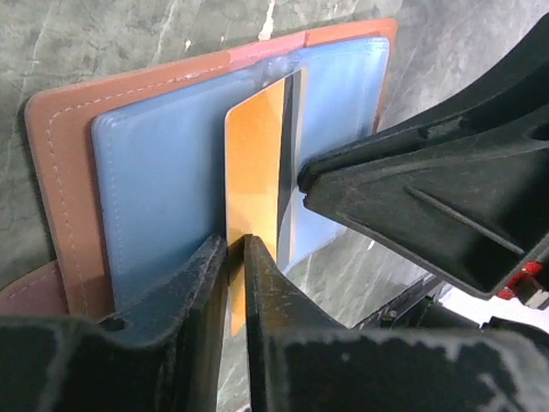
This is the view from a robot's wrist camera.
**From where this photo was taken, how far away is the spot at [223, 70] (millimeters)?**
123 millimeters.

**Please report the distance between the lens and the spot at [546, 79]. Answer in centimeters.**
16.6 centimeters.

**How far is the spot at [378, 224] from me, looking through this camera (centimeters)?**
17.0 centimeters.

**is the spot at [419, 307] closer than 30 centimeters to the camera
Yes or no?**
No.

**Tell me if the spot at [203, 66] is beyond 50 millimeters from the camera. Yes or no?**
Yes.

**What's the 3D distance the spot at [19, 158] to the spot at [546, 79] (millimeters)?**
174 millimeters.

